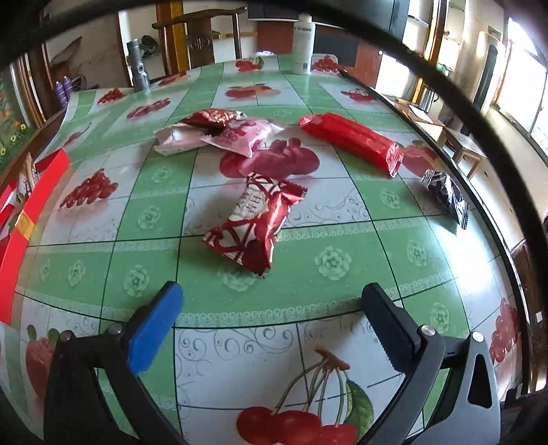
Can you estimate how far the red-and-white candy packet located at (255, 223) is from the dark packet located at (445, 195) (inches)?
6.7 inches

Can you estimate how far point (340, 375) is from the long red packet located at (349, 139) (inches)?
7.6 inches

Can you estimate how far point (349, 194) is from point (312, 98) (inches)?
8.2 inches

